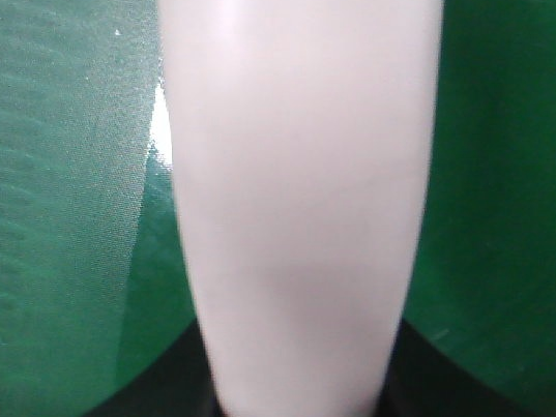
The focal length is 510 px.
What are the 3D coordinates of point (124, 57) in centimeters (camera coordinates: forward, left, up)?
(27.8, 8.3, 8.3)

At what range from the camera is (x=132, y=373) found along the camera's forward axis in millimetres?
286

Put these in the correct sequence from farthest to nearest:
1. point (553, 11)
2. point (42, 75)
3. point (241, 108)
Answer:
point (42, 75), point (553, 11), point (241, 108)

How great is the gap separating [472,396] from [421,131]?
0.039 meters

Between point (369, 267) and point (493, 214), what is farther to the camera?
point (493, 214)

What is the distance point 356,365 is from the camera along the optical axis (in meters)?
0.079

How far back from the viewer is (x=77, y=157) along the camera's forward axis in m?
0.283

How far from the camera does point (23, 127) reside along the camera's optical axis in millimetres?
285

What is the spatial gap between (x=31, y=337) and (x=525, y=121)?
288mm

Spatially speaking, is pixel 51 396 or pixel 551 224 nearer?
pixel 551 224

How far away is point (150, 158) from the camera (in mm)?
280

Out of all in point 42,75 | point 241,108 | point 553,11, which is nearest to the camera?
point 241,108

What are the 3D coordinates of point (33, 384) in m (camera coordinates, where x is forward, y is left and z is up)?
(0.291, 0.134, -0.096)

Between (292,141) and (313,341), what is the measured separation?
3.1 cm

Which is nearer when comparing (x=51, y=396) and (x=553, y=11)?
(x=553, y=11)

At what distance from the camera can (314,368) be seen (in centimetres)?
7.9

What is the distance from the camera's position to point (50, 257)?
0.286 metres

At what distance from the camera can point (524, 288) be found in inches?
10.36

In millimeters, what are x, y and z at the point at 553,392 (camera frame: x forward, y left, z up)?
(266, -141, -95)

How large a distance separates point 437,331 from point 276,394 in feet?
0.689

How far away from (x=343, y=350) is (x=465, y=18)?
23.4cm

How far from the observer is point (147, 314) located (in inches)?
11.16
